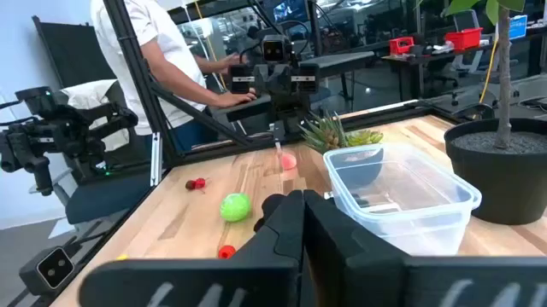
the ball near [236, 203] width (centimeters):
4.8
